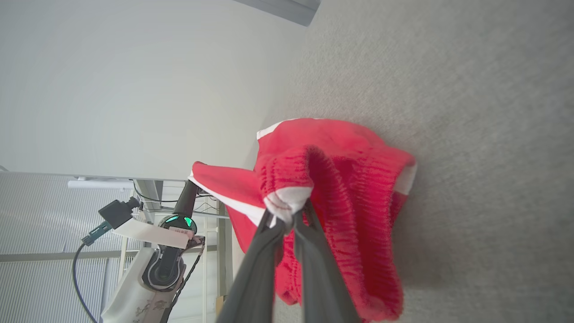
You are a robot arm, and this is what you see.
How far off is pixel (402,74) from whoever took this picture? Report lengths in centimeters. Return JSON.
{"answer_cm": 13.3}
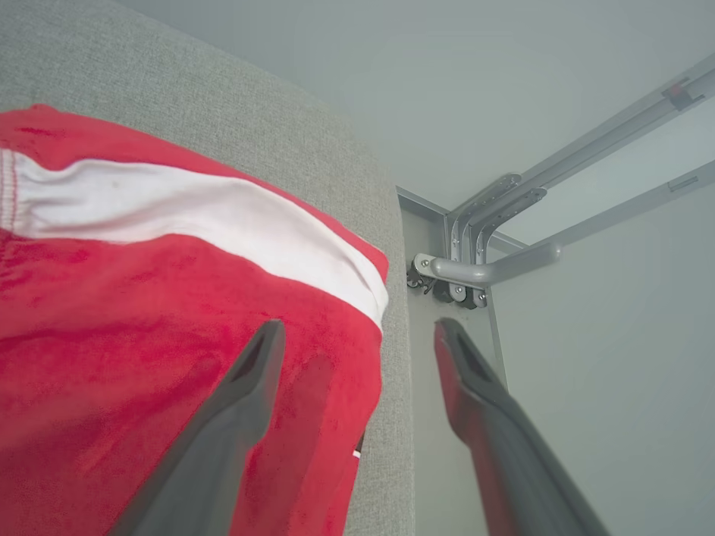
How far off is pixel (95,42) from whoever took this picture? Report lengths in centimeters. Return JSON.
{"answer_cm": 22.8}
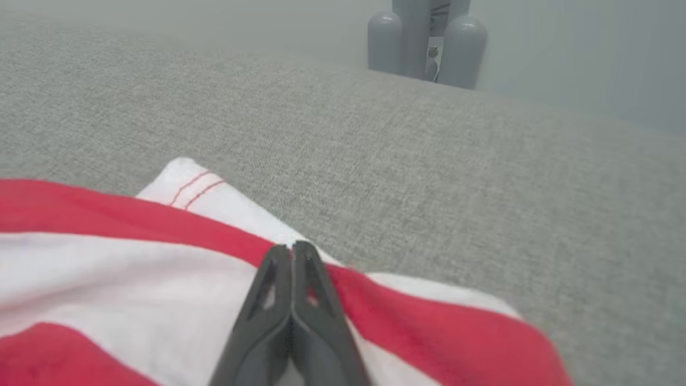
How far off is pixel (603,58) from whoever took this picture? Report lengths in centimeters. Return JSON.
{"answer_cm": 39.7}
